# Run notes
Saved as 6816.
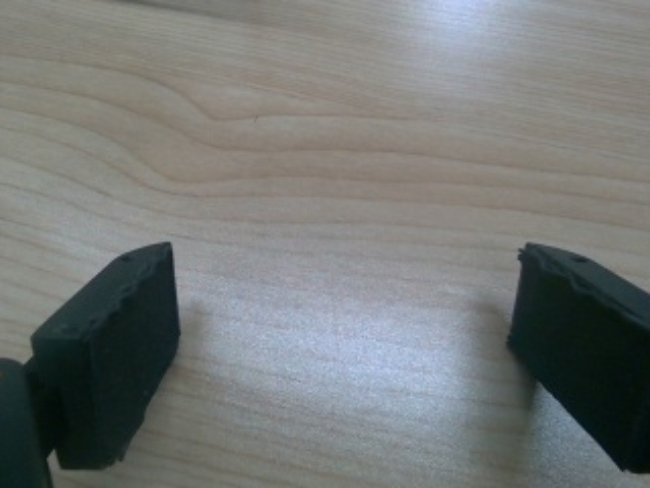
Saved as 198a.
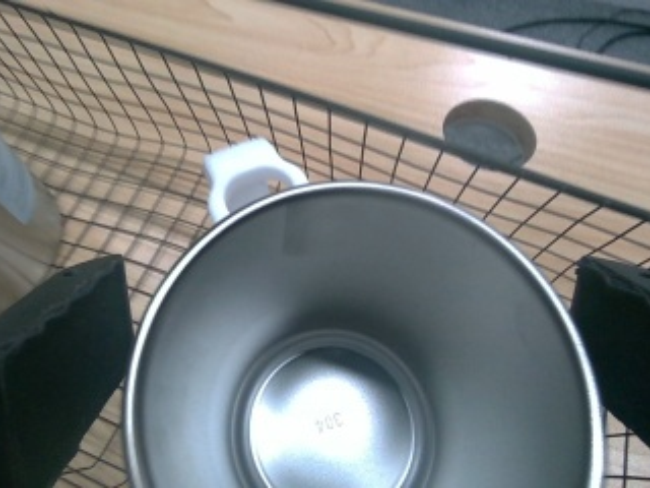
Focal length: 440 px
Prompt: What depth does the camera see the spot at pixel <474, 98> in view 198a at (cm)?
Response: About 25.5 centimetres.

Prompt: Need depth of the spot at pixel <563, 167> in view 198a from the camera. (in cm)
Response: It's 23.4 centimetres away.

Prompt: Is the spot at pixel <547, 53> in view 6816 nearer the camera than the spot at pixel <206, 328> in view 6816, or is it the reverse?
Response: It looks like the spot at pixel <206, 328> in view 6816 is nearer.

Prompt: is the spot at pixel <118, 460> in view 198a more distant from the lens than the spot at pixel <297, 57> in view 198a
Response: Nope.

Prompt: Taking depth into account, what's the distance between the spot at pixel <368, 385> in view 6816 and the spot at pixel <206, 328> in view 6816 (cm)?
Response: Around 4.1 centimetres, point to point.

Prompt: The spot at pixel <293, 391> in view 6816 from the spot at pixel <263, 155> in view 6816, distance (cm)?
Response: The distance is about 6.9 centimetres.

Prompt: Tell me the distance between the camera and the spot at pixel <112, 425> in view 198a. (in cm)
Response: I'd estimate 17.0 centimetres.

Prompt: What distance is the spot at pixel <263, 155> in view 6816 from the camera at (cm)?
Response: It's about 13.2 centimetres away.

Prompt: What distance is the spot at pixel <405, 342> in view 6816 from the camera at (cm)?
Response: About 10.8 centimetres from the camera.

